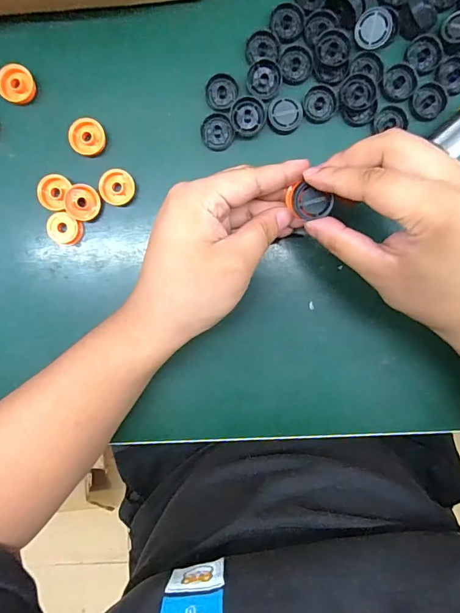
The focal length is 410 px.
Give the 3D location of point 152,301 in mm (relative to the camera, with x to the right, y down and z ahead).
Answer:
(-45, -3, 239)

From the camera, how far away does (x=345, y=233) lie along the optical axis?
248 millimetres

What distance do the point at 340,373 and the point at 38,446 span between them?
22.0 cm

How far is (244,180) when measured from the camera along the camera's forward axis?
0.240 metres

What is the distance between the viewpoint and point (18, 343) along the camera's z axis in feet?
1.067

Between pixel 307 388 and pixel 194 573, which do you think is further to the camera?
pixel 307 388

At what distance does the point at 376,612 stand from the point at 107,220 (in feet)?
1.026

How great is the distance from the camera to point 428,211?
8.00 inches

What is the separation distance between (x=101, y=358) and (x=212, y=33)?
24.9 cm

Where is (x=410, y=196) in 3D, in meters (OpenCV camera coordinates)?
(0.091, -0.055, 0.207)

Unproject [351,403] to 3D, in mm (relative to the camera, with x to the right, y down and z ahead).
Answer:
(97, 77, 329)

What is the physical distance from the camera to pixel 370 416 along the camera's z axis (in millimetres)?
330

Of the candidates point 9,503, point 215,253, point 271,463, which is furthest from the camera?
point 271,463

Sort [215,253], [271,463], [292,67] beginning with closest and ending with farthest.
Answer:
[215,253] → [292,67] → [271,463]

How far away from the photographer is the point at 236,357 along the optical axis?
1.064ft

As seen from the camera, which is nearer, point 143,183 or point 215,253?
point 215,253

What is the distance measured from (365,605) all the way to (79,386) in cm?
21.4

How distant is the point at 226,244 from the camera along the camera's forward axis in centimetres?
23.5

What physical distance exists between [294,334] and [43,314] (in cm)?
19.8

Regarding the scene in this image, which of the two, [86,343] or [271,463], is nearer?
[86,343]

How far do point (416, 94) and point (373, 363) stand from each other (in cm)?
20.5

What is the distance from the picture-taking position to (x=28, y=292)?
1.049ft

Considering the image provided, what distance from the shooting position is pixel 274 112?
30.1 cm
